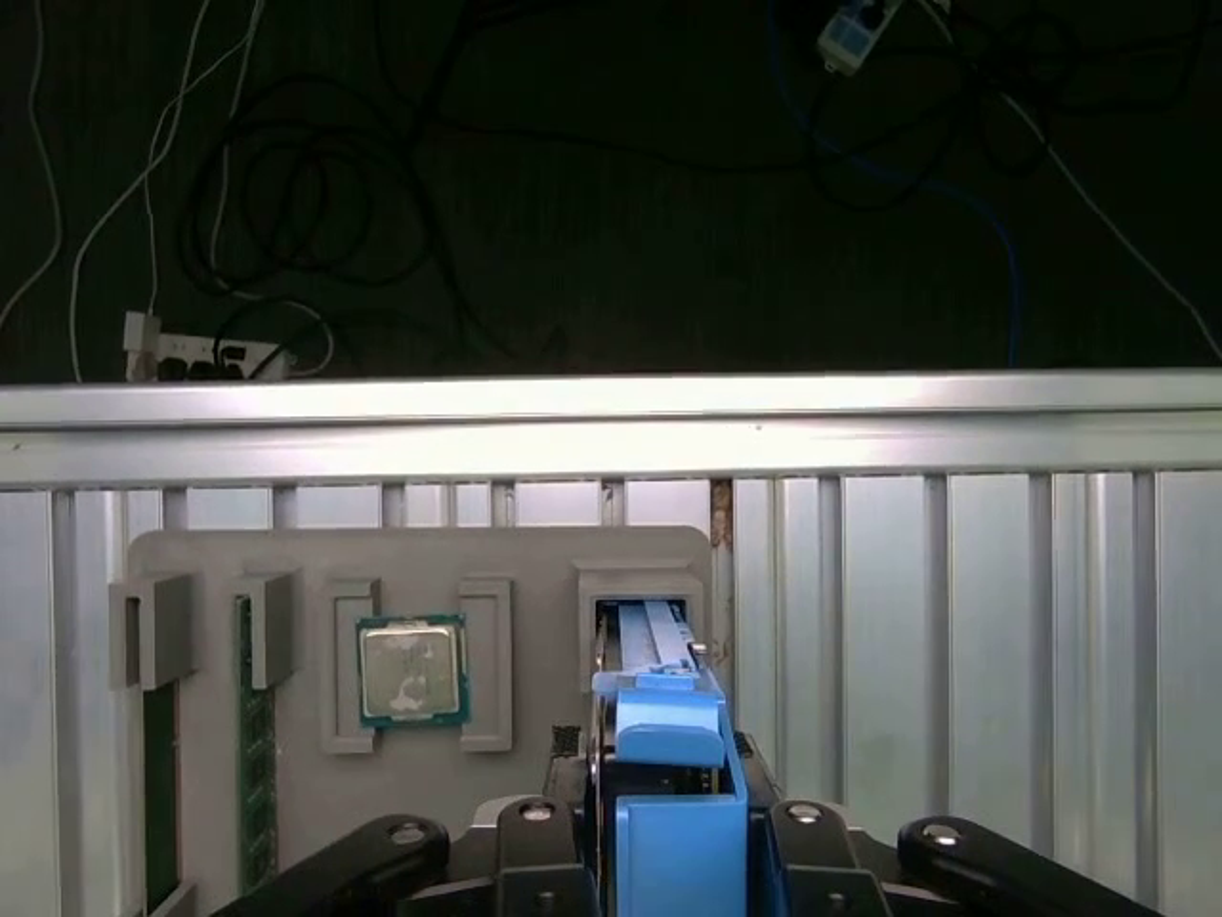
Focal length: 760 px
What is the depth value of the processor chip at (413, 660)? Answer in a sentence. The depth of the processor chip at (413, 660) is 0.255 m.
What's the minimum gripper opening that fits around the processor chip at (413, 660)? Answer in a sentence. The processor chip at (413, 660) measures 0.036 m across.
